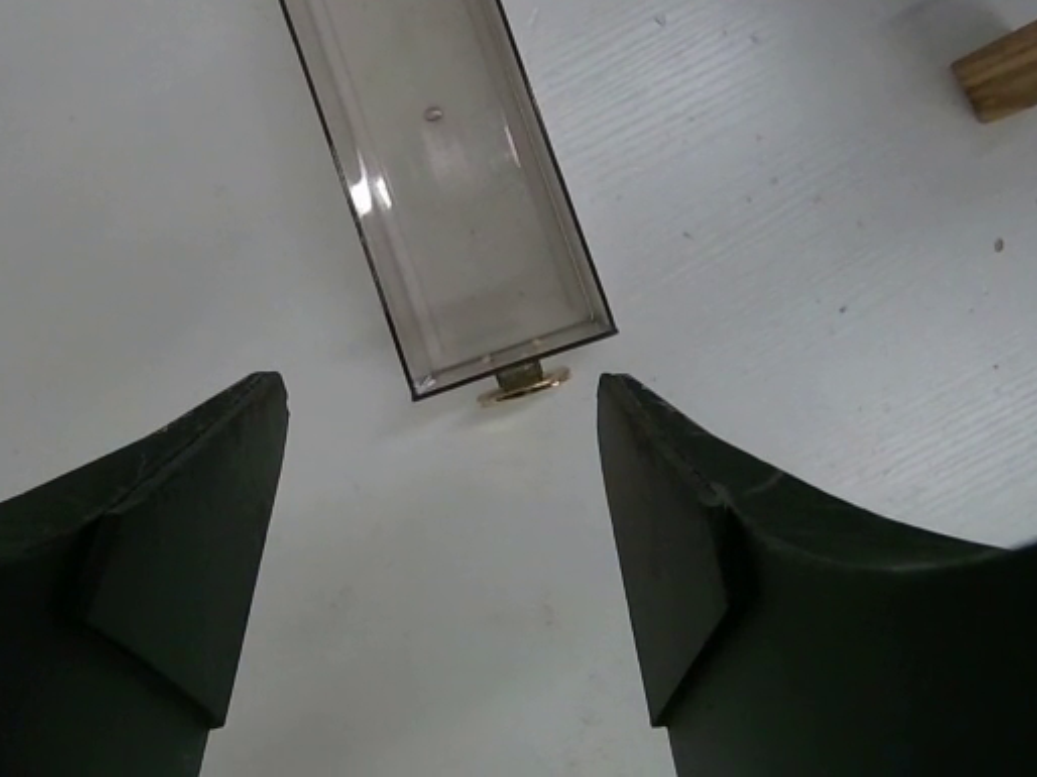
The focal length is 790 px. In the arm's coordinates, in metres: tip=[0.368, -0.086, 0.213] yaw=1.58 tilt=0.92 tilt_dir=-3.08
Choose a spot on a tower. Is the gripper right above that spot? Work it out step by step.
Tower: pixel (1035, 55)
Going straight down, the gripper lands at: (488, 352)
Error right in the picture: about 0.204 m
Error up in the picture: about 0.108 m
Picture right, in the arm's axes = (cos(yaw), sin(yaw)) = (cos(1.58), sin(1.58)) = (-0.009, 1.000)
Picture up, in the arm's axes = (-sin(yaw), cos(yaw)) = (-1.000, -0.009)
Move = error right * picture right + error up * picture up = 0.204 * (-0.009, 1.000) + 0.108 * (-1.000, -0.009) = (-0.110, 0.203) m
Target = tip + move = (0.368, -0.086) + (-0.110, 0.203) = (0.258, 0.117) m
Length of the move = sqrt((-0.110)^2 + 0.203^2) = 0.231 m
Lined up (within 0.02 m)? 0.231 >= 0.02, so no
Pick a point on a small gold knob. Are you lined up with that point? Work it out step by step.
Small gold knob: pixel (523, 382)
Going straight down, the gripper lands at: (488, 352)
Error right in the picture: about 0.016 m
Error up in the picture: about -0.011 m
Picture right, in the arm's axes = (cos(yaw), sin(yaw)) = (cos(1.58), sin(1.58)) = (-0.009, 1.000)
Picture up, in the arm's axes = (-sin(yaw), cos(yaw)) = (-1.000, -0.009)
Move = error right * picture right + error up * picture up = 0.016 * (-0.009, 1.000) + (-0.011) * (-1.000, -0.009) = (0.011, 0.016) m
Target = tip + move = (0.368, -0.086) + (0.011, 0.016) = (0.379, -0.070) m
Length of the move = sqrt(0.011^2 + 0.016^2) = 0.019 m
Lined up (within 0.02 m)? 0.019 < 0.02, so yes
